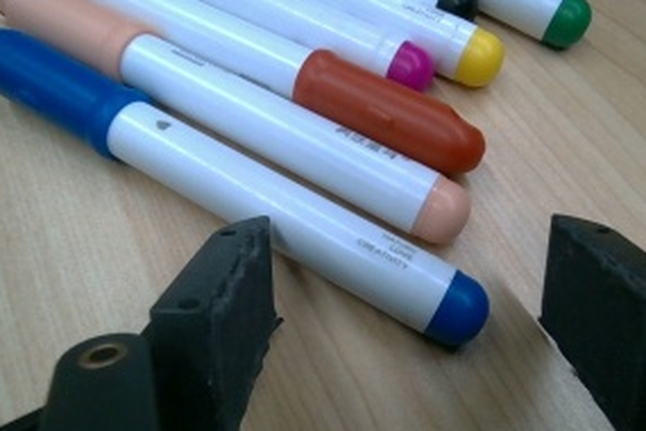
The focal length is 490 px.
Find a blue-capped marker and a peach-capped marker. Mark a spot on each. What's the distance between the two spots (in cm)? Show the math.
Blue-capped marker: pixel (391, 273), depth ~ 10.1 cm
Peach-capped marker: pixel (370, 175), depth ~ 10.9 cm
Gap in the image plane ~ 2.1 cm
Depth gap = 10.9 - 10.1 = 0.8 cm
Total distance = sqrt(gap in the image plane**2 + depth gap**2) = sqrt(2.1**2 + 0.8**2) = 2.2 cm
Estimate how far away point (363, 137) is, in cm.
11.6
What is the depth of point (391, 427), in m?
0.098
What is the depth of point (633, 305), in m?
0.068
